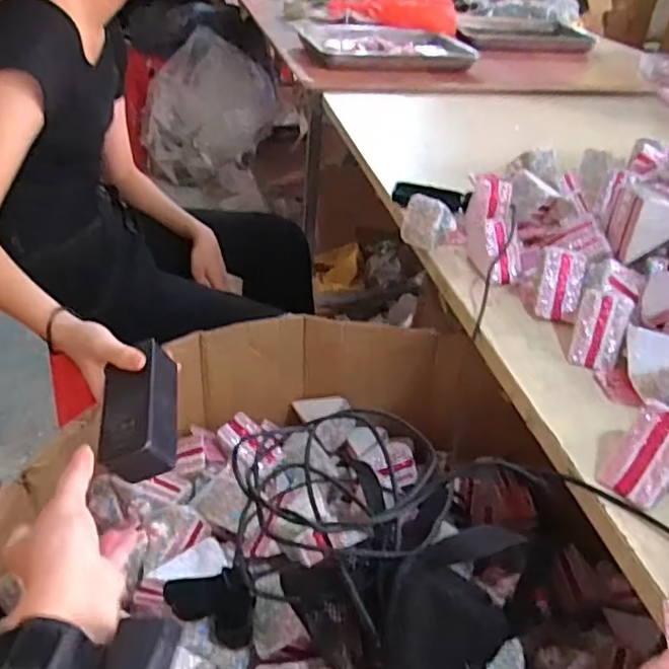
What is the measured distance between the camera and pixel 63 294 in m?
0.942

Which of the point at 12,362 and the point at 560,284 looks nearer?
the point at 560,284

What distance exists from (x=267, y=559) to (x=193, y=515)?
0.098 meters

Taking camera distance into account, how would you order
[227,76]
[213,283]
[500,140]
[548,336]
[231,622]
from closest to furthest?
[231,622] → [548,336] → [213,283] → [500,140] → [227,76]

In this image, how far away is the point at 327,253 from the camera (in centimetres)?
195.7

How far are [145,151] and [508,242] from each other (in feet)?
6.992

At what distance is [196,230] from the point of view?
1.114 meters

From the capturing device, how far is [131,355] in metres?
0.578

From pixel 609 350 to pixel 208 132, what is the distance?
2.116 metres

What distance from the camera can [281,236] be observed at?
138.0 centimetres

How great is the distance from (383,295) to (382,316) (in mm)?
63

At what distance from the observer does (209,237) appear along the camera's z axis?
1.125 m

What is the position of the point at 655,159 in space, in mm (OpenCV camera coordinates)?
(541, -295, 1021)

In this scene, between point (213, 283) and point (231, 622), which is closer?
point (231, 622)

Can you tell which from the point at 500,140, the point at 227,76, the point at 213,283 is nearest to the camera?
the point at 213,283

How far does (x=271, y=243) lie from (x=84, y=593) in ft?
3.550

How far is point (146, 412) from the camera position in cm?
55.5

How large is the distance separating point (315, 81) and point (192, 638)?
46.69 inches

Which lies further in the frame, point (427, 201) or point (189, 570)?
point (427, 201)

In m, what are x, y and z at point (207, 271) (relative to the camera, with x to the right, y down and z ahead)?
(-0.236, -0.118, 1.126)

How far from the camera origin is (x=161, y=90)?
2.400m

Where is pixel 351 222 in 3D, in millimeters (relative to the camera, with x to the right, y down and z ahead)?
(53, -354, 1917)

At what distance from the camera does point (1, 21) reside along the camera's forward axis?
72.8 cm
